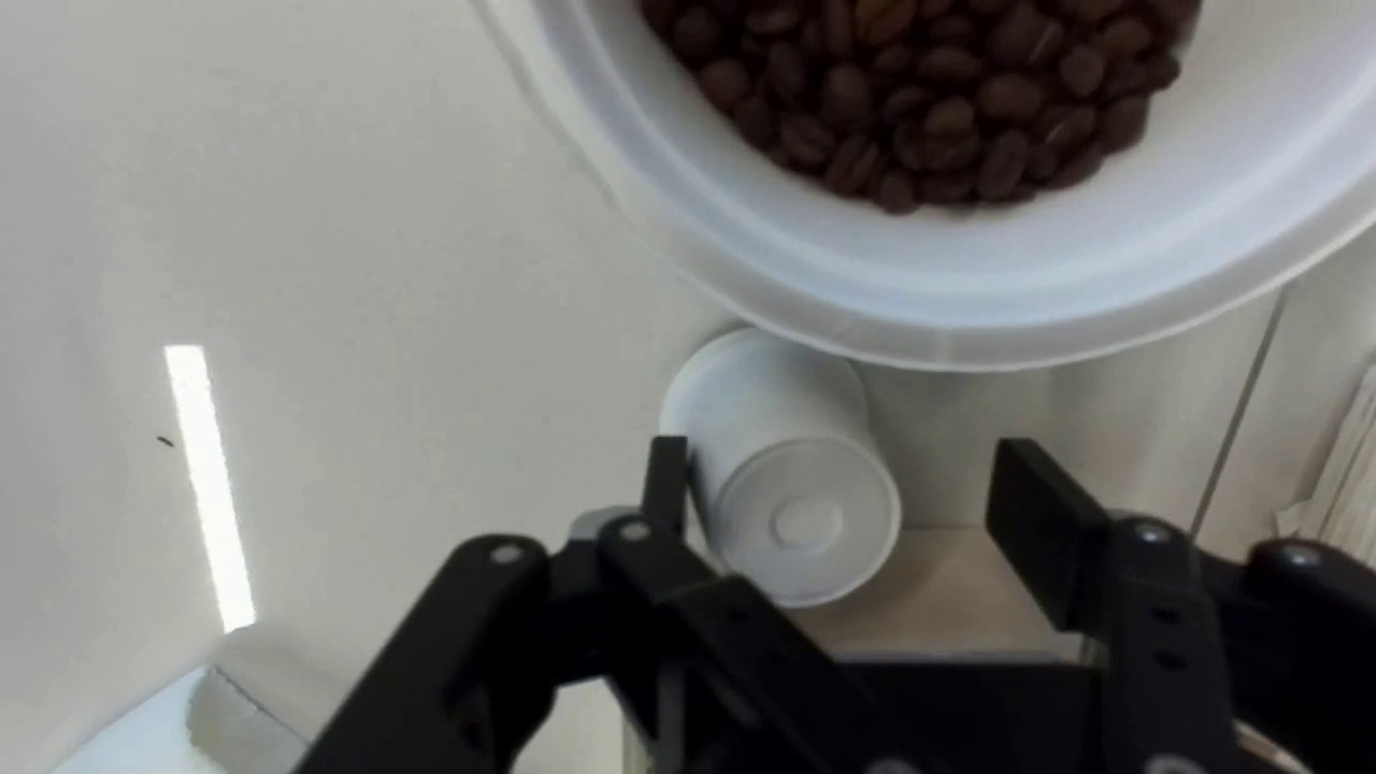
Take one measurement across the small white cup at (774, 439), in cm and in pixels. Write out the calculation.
Real span ≈ 6.1 cm
Opposite edges: (730, 333), (839, 596)
Span in pixels = √((839 - 730)² + (596 - 333)²) = 285 px
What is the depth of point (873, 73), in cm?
13.3
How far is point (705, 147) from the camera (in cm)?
12.9
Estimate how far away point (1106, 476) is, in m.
0.199
